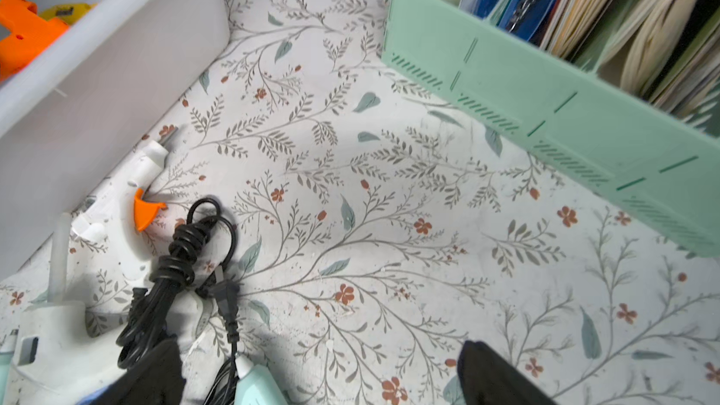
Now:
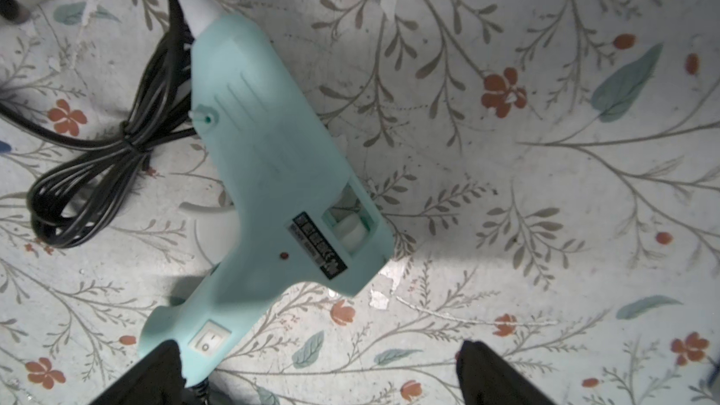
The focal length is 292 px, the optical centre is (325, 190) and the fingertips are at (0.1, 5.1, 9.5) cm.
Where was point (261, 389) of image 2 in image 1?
out of view
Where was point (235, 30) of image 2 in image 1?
[256, 377]
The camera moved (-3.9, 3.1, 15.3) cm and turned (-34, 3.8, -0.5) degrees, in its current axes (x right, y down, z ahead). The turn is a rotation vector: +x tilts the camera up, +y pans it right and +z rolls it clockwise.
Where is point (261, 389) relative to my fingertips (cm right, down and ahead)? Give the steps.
Same point in image 1: out of view, so can't triangulate
Depth: about 15.1 cm
Right of the camera: about -3.3 cm
Down from the camera: about 9.6 cm
Offset = (right, down, depth) - fingertips = (-3.3, 9.6, 15.1) - (0.1, 5.1, 9.5) = (-3.4, 4.5, 5.6) cm
Between the fingers? no
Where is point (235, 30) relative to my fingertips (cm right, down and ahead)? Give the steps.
Same point in image 1: (256, 377)
Lens distortion: small, but non-square pixels can throw off triangulation
Depth: about 8.6 cm
Right of the camera: about -2.7 cm
Down from the camera: about -4.4 cm
Offset = (right, down, depth) - fingertips = (-2.7, -4.4, 8.6) - (0.1, 5.1, 9.5) = (-2.8, -9.5, -0.9) cm
Between the fingers? no
